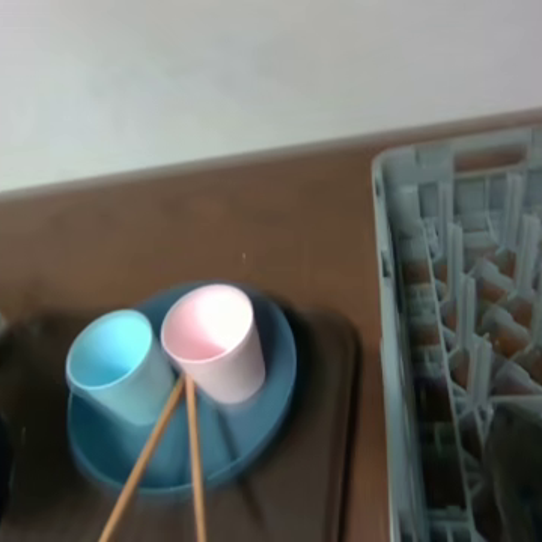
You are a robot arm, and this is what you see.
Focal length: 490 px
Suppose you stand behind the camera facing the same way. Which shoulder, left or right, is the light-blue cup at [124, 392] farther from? Right
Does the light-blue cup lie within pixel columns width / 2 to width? No
